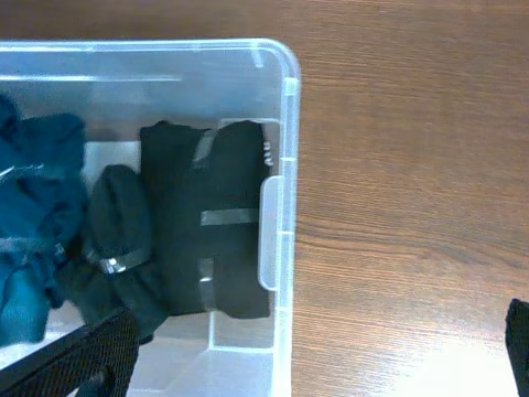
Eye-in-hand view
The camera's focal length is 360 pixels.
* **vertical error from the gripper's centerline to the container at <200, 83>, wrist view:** up: 3.2 cm
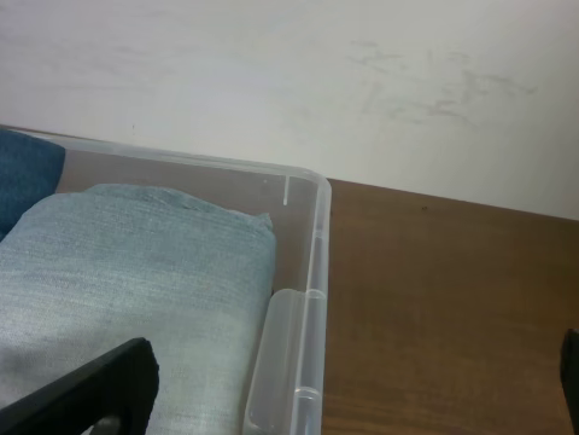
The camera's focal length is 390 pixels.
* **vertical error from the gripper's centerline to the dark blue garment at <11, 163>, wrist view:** up: 0.1 cm
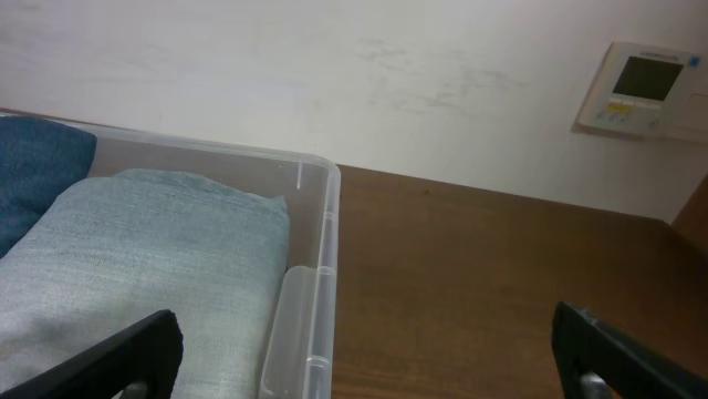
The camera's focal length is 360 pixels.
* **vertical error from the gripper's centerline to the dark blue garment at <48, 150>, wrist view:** up: 0.1 cm
